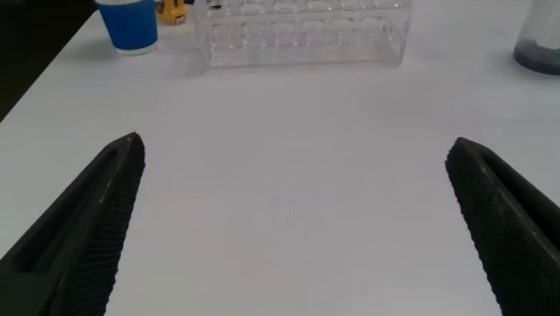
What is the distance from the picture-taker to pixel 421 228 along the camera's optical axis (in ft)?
0.95

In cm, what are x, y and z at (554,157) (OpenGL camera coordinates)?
(23.1, 0.0, -34.7)

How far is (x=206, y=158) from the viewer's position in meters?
0.35

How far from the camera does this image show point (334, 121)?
0.39m

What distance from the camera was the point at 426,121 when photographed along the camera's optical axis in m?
0.39

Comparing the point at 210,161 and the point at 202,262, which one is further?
the point at 210,161

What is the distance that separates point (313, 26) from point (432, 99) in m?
0.15

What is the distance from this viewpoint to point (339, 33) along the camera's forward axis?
1.510 ft

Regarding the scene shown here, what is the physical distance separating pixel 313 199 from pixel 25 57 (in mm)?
2411

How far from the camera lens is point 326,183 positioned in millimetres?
324

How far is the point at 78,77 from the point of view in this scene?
1.527ft

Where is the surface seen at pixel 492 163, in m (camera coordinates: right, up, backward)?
(0.055, -0.001, -0.105)

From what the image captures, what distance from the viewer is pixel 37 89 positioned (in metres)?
0.44

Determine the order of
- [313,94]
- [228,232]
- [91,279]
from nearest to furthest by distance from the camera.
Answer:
[91,279] → [228,232] → [313,94]

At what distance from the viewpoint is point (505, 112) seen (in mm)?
398

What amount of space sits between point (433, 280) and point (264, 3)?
0.34 meters

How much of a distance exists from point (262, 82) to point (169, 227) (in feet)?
0.71

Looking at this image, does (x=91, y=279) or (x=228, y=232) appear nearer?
(x=91, y=279)

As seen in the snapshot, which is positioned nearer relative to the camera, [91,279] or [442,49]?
[91,279]

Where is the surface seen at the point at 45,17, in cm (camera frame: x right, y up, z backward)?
(-154.8, 92.3, -253.8)

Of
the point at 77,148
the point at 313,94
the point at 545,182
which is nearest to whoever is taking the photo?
the point at 545,182

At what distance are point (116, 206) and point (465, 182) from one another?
0.301 feet

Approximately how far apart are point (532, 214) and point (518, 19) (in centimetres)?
58.6
